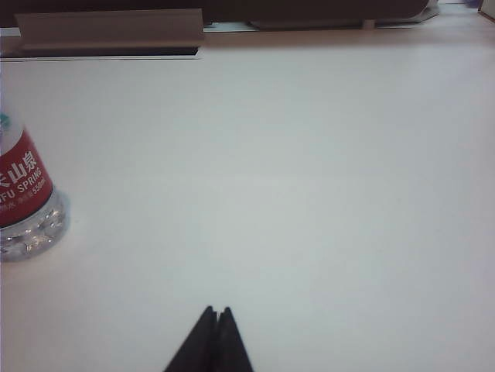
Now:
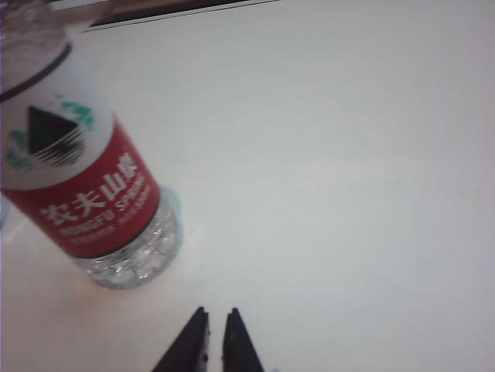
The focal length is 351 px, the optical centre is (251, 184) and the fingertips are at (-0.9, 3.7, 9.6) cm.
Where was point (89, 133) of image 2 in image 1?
[5, 132]
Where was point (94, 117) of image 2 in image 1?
[10, 122]
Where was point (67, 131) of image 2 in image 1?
out of view
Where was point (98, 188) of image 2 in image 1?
[6, 172]
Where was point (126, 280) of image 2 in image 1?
[17, 252]
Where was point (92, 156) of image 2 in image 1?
[5, 148]
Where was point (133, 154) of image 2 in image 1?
[34, 154]
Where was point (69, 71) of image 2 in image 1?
out of view
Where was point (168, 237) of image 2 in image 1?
[55, 224]
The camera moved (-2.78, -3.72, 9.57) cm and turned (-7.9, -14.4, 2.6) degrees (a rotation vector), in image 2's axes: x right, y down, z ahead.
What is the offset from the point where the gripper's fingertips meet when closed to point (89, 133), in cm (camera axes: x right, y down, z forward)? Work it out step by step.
Match in image 1: (5, 132)
Lens distortion: small
Without the rotation = (5, 132) rotated by (7.9, 14.4, -2.6) degrees = (112, 99)
Disparity in y = 99 - 133 = -34 px
Pixels from centre = 99 - 184 = -85 px
Depth = (focal length * move down - pixels from centre * move ahead) / disparity = (351 * (-3.72) - (-85) * 9.57) / (-34) = (-1305.72 - (-813.45)) / (-34) = -492.27 / (-34) = 14.5 cm
Right of the camera = (x - centre x) * depth / focal length = (89 - 251) * 14.5 / 351 = -6.7 cm
Down from the camera = (y - centre y) * depth / focal length = (133 - 184) * 14.5 / 351 = -2.1 cm
Offset = (right, down, depth) - fingertips = (-6.7, -2.1, 14.5) - (-0.9, 3.7, 9.6) = (-5.8, -5.8, 4.9) cm
Would closing now pinch that exact spot? no
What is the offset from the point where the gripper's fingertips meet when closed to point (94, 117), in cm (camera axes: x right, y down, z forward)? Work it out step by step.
Match in image 1: (10, 122)
Lens distortion: small
Without the rotation = (10, 122) rotated by (7.9, 14.4, -2.6) degrees = (115, 90)
Disparity in y = 90 - 117 = -27 px
Pixels from centre = 90 - 184 = -94 px
Depth = (focal length * move down - pixels from centre * move ahead) / disparity = (351 * (-3.72) - (-94) * 9.57) / (-27) = (-1305.72 - (-899.58)) / (-27) = -406.14 / (-27) = 15.0 cm
Right of the camera = (x - centre x) * depth / focal length = (94 - 251) * 15.0 / 351 = -6.7 cm
Down from the camera = (y - centre y) * depth / focal length = (117 - 184) * 15.0 / 351 = -2.9 cm
Offset = (right, down, depth) - fingertips = (-6.7, -2.9, 15.0) - (-0.9, 3.7, 9.6) = (-5.8, -6.6, 5.4) cm
Would closing now pinch that exact spot? no
